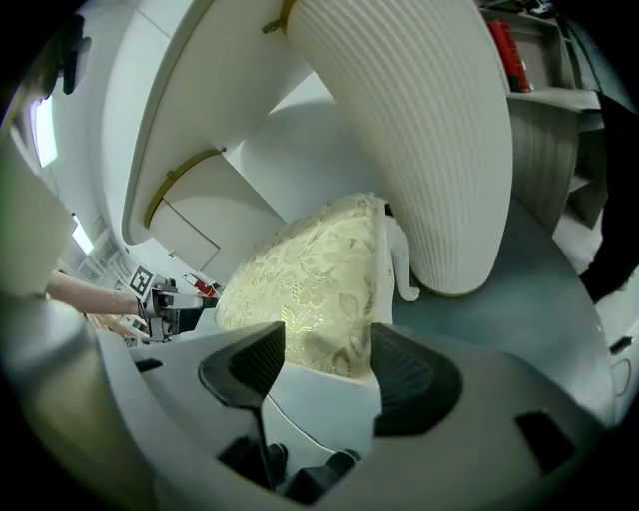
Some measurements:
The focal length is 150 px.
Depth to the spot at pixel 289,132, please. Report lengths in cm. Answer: About 52.0cm.
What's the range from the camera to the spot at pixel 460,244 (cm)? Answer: Somewhere near 23.5cm.
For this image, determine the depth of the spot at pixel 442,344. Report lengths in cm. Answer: It's about 5.2cm away.
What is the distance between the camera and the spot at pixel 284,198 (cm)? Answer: It's 74.9cm away.
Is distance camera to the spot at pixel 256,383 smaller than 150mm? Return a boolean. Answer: true
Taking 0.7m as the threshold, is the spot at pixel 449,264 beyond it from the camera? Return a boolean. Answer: false
